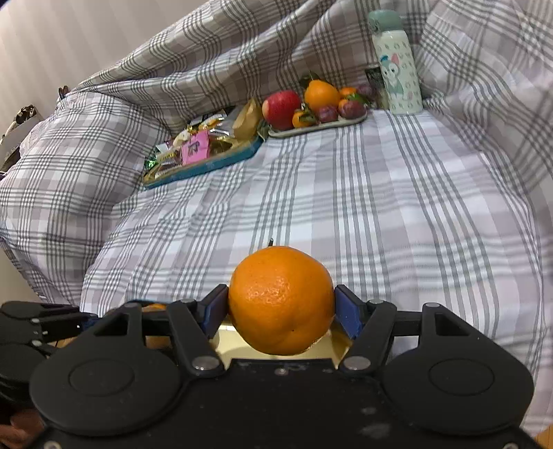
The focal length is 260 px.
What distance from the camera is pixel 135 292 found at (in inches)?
12.60

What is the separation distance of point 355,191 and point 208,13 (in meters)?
0.476

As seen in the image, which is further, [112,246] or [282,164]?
[112,246]

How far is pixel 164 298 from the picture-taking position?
0.292 metres

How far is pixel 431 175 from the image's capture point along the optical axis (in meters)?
0.269

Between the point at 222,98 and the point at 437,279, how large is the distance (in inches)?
23.75

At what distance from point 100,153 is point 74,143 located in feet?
0.289

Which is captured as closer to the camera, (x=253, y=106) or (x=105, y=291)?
(x=105, y=291)

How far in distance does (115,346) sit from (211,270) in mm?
248

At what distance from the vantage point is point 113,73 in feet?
1.534

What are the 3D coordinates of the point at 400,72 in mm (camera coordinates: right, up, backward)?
(193, 257, -339)

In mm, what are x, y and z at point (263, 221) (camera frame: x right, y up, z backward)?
(-25, 7, -325)

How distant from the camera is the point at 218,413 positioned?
0.041m

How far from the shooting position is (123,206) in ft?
1.713

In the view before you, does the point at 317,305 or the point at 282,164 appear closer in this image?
the point at 317,305

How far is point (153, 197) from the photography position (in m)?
0.509

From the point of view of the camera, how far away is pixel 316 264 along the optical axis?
13.6 centimetres

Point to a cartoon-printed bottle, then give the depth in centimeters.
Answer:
(396, 62), 33.2 centimeters
